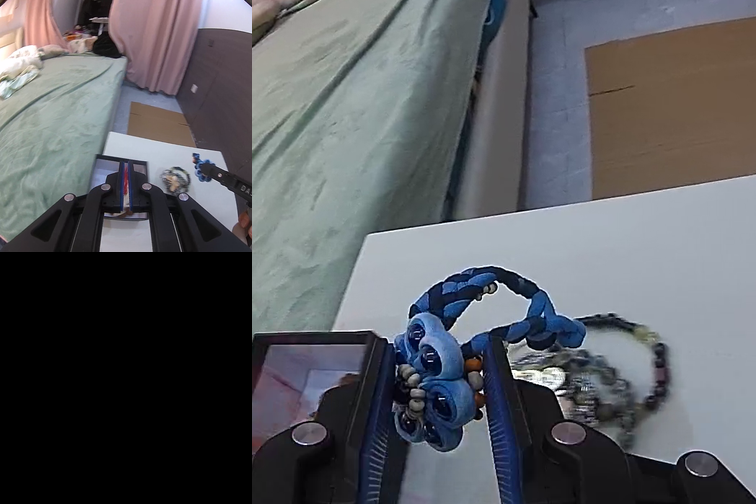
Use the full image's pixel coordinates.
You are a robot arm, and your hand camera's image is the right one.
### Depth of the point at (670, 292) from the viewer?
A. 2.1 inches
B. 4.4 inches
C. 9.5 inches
C

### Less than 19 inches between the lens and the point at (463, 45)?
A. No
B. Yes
A

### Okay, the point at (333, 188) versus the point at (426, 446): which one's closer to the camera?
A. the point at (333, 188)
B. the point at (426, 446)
B

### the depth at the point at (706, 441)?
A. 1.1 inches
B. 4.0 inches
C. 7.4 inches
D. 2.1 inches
C

